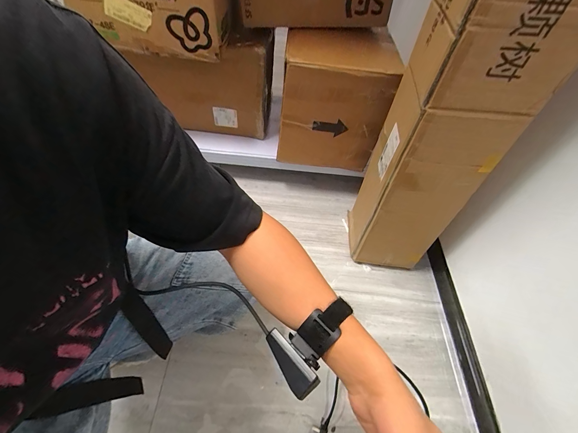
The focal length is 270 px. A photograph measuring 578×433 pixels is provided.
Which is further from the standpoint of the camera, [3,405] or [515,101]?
[515,101]

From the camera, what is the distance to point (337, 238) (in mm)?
960

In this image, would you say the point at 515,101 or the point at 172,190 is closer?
the point at 172,190

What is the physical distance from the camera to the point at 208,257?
51.8cm

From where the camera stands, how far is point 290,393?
27.16 inches

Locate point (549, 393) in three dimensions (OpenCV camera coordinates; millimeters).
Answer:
(535, 364, 563)

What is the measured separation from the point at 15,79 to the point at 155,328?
1.355 ft

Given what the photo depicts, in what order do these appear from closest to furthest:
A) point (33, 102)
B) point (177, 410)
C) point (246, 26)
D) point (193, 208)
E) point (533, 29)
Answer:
1. point (33, 102)
2. point (193, 208)
3. point (533, 29)
4. point (177, 410)
5. point (246, 26)

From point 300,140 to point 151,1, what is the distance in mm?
486

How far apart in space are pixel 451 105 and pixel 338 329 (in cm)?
42.9

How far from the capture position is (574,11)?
1.208 feet

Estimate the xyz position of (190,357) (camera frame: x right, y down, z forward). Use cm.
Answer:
(-25.5, 36.5, 70.9)

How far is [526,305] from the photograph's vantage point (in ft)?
2.167

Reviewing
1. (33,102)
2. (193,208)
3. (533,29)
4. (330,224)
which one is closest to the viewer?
(33,102)

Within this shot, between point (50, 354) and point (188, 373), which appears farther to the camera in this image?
point (188, 373)

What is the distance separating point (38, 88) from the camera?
17.1 cm

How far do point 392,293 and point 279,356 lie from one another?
663 mm

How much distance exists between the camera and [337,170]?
97.9cm

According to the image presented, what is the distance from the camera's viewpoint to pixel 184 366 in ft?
2.276

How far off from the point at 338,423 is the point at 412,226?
0.516 meters

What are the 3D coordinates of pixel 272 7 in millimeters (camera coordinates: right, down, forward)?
(-52, -659, 862)

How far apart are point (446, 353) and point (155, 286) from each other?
0.787 m

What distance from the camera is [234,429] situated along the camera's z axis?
0.628 meters
